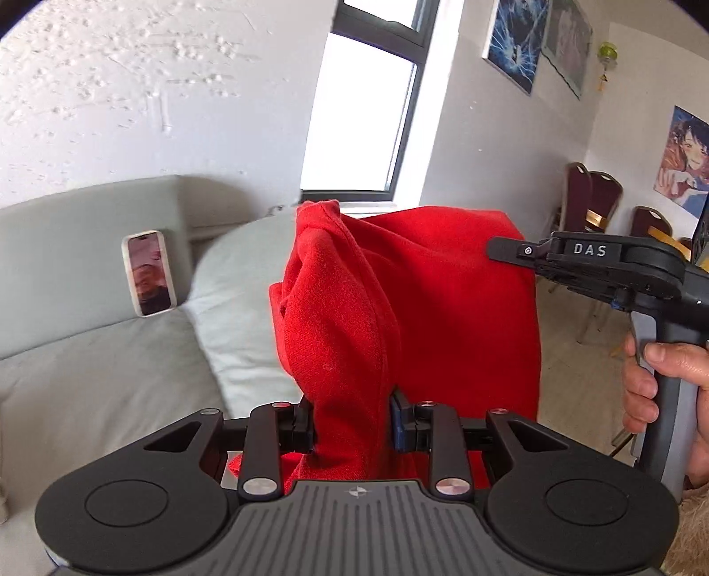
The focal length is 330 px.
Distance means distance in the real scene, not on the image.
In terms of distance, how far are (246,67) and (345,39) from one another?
0.410m

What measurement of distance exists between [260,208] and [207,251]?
9.28 inches

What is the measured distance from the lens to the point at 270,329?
487mm

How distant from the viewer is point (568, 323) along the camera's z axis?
1723 mm

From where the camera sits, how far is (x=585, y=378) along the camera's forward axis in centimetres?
130.9

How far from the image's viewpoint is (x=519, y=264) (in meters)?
0.211

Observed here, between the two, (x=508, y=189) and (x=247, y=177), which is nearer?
(x=247, y=177)

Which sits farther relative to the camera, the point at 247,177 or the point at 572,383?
the point at 572,383

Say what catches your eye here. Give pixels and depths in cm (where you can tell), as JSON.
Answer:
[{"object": "phone", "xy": [149, 273], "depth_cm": 53.6}, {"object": "pale cushion", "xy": [239, 310], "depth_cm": 52.9}, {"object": "rough white wall", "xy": [133, 89], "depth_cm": 44.6}, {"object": "red garment", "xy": [399, 301]}, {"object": "dark-framed window", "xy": [368, 111]}]

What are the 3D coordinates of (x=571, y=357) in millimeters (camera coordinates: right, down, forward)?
(1098, 240, 1429)

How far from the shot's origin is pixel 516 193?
169.6 centimetres

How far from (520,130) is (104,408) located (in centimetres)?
192.6

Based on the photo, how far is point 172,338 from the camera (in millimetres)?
506

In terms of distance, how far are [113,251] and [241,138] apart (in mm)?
403

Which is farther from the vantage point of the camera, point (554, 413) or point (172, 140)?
point (554, 413)

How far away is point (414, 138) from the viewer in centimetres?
113.0

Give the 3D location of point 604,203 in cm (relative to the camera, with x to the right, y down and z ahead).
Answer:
(199.6, -87.7, 201.4)

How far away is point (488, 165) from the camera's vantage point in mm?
1378
